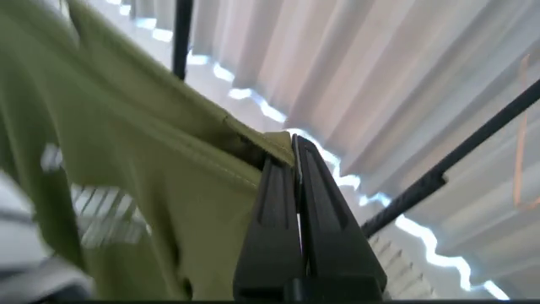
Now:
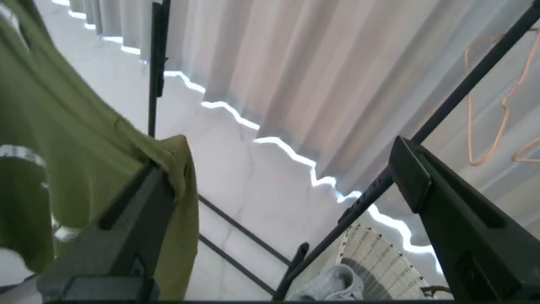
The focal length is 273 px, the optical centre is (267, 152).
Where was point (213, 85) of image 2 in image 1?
[242, 73]
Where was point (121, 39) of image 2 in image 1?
[154, 21]
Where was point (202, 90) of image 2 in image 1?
[231, 77]
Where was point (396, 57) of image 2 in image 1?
[440, 53]
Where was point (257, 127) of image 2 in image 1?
[284, 117]
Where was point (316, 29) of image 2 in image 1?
[353, 19]
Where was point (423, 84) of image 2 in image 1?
[468, 85]
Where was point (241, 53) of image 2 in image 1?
[272, 41]
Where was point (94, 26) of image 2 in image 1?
[129, 7]
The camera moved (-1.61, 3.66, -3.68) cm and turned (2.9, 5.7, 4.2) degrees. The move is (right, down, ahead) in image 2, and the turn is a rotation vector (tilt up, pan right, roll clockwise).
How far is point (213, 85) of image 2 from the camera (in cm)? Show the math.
Match in image 1: (242, 73)
Lens distortion: small
Corrected for the turn = (242, 73) rotated by (-2.9, -5.7, -4.2) degrees = (210, 90)
Shift in y = 90 - 85 = 5 px, too small to triangulate
Depth ~ 163.7 cm
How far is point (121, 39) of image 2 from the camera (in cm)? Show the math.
Match in image 1: (154, 21)
Lens distortion: small
Corrected for the turn = (154, 21) rotated by (-2.9, -5.7, -4.2) degrees = (114, 41)
Shift in x = 114 - 121 = -7 px, too small to triangulate
Depth ~ 184.9 cm
